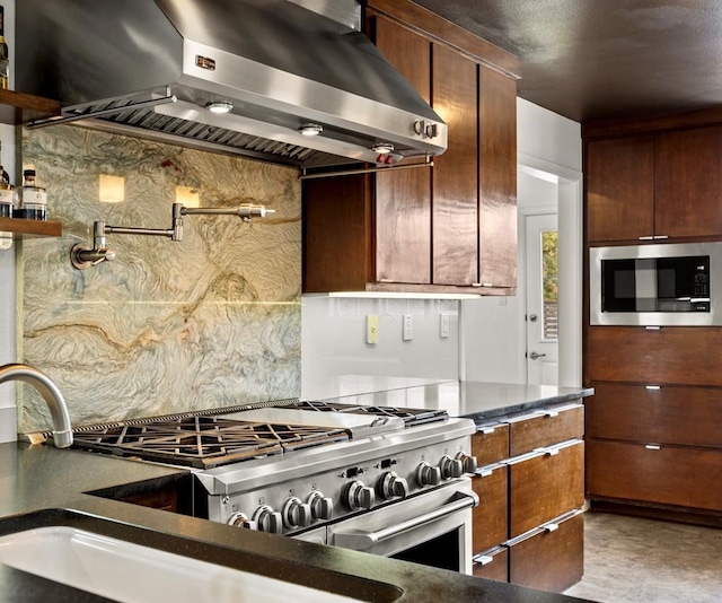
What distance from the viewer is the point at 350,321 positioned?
346 centimetres

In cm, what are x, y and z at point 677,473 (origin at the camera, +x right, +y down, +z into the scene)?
(178, 97, 492)

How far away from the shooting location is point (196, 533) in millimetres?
1286

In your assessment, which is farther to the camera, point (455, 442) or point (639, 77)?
point (639, 77)

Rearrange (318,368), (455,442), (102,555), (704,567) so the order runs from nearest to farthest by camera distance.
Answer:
(102,555) < (455,442) < (318,368) < (704,567)

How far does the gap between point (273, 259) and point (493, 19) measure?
1261 millimetres

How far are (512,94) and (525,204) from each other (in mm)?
2688

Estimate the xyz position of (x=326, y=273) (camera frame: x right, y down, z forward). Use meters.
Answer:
(-0.12, -0.10, 3.15)

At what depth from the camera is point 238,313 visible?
116 inches

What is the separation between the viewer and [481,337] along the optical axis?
21.5ft

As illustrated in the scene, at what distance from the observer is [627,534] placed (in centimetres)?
474

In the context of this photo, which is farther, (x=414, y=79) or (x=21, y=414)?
(x=414, y=79)

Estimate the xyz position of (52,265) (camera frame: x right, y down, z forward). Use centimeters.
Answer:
(-84, -10, 237)

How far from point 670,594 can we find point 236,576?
3.16 metres

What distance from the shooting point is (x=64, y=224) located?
240cm

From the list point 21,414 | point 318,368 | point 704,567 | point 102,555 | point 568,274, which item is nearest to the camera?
point 102,555

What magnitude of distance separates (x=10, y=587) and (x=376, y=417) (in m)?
1.74

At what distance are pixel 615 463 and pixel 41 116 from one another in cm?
392

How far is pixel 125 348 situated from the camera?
8.39ft

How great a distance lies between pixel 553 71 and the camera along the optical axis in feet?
13.4

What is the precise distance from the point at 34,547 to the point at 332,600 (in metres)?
0.59

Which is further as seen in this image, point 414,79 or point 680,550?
point 680,550

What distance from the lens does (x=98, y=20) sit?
2133 millimetres
